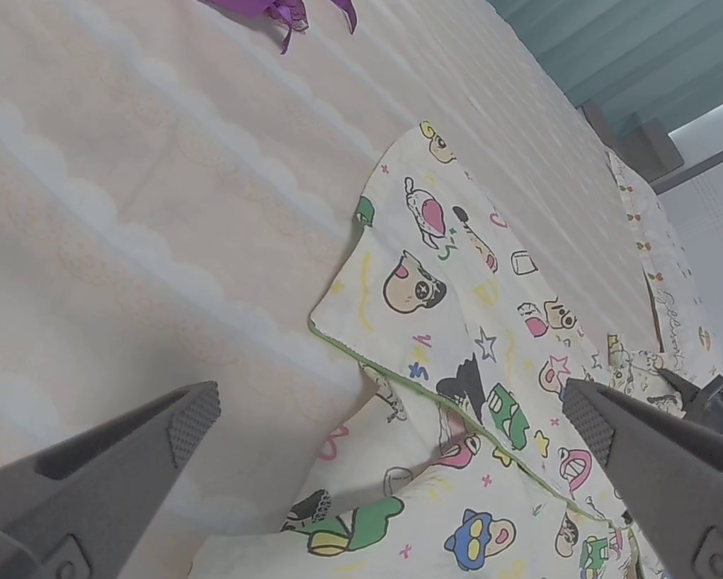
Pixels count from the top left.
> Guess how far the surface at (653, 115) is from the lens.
1.236 m
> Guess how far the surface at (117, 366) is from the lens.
0.126 m
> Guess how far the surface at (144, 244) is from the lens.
0.143 m
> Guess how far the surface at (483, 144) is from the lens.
0.383 m
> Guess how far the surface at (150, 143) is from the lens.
0.152 m
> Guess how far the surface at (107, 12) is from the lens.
0.144 m
